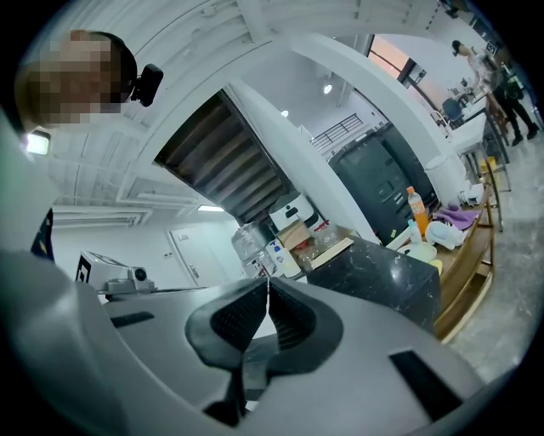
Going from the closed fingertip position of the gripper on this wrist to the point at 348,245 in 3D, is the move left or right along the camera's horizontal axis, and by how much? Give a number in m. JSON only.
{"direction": "right", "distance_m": 0.339}

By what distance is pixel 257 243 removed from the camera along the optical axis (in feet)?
5.940

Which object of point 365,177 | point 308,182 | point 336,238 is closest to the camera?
point 365,177

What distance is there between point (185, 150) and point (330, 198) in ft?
6.316

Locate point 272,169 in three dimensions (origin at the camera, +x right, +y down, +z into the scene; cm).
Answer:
(2.7, -81.4, 217.3)

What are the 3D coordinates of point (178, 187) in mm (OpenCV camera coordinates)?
(-1885, -569, 2278)

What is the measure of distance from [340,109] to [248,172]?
22.698 feet

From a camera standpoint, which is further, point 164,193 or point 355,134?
point 355,134

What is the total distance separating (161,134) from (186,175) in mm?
785

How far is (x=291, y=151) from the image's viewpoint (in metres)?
1.043

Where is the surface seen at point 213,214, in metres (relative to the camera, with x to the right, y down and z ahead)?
(-1.947, -0.046, 4.166)

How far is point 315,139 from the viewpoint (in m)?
5.835

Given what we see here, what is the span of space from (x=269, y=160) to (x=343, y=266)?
6.481ft

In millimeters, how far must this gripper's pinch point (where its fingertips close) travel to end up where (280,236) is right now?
1290

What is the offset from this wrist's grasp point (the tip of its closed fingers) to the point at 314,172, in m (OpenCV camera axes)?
(0.329, -0.374, 0.797)

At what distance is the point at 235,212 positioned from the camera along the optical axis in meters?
2.736

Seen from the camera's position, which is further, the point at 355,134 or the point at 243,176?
the point at 355,134

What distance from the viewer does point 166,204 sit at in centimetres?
207.3

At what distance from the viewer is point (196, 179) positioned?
184.9 cm

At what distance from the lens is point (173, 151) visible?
140.5cm

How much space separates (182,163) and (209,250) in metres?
2.325

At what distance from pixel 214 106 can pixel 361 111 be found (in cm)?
748.0

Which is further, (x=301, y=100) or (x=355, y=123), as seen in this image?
(x=355, y=123)

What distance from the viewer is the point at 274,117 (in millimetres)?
882

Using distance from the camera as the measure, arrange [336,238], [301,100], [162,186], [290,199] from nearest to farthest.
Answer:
[336,238]
[290,199]
[162,186]
[301,100]

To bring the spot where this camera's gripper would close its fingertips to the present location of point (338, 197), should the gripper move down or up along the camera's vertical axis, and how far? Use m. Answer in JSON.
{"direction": "up", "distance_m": 0.170}

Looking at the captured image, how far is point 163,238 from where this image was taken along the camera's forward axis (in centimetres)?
221.5
